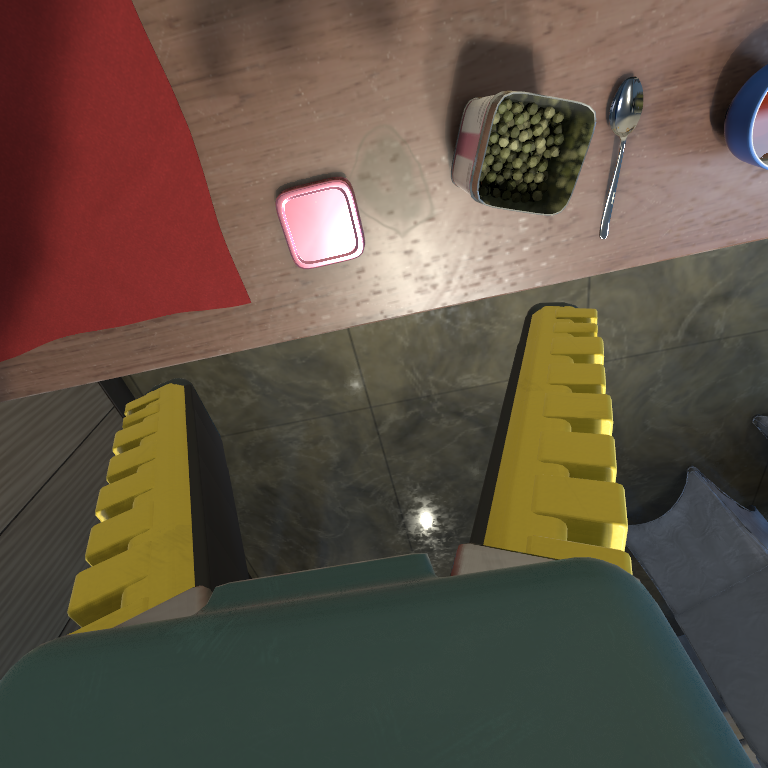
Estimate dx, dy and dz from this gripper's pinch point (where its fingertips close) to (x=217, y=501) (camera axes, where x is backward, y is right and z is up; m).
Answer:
(0.040, -0.032, -0.030)

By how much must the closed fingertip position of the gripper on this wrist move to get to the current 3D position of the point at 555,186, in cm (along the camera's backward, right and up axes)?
(-20.2, 14.8, 16.0)

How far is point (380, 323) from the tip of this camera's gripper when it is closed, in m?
1.29

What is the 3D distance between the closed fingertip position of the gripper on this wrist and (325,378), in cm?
139.4

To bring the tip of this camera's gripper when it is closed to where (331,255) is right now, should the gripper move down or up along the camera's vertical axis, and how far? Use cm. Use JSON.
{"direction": "up", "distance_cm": 13.0}

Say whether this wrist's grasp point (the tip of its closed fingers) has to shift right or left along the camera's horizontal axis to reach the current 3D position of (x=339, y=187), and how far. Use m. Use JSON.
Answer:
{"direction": "left", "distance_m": 0.034}

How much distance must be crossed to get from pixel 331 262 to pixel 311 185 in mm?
74

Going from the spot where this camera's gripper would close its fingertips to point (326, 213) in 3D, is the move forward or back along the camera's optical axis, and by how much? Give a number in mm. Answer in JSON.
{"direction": "forward", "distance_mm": 267}

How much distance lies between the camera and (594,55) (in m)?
0.36

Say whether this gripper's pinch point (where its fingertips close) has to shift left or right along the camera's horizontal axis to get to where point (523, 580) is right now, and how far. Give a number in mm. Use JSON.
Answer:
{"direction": "right", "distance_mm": 23}

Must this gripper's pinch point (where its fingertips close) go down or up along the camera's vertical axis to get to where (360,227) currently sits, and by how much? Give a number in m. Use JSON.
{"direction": "up", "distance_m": 0.153}

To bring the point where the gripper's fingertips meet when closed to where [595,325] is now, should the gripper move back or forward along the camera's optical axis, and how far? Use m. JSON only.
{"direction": "back", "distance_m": 0.032}

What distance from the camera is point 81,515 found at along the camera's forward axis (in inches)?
48.11

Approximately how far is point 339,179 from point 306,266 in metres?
0.09

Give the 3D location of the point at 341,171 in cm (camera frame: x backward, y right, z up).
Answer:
(-40.4, -4.1, 20.5)

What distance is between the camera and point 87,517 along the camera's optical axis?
4.071ft

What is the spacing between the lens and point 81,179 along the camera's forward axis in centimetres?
40.0

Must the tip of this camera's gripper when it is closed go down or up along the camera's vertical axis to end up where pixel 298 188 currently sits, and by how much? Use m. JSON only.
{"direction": "up", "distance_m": 0.183}

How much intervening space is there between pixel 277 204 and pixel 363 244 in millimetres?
90

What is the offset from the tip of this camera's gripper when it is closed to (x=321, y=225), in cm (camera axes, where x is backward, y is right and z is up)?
(-27.3, -5.4, 15.5)
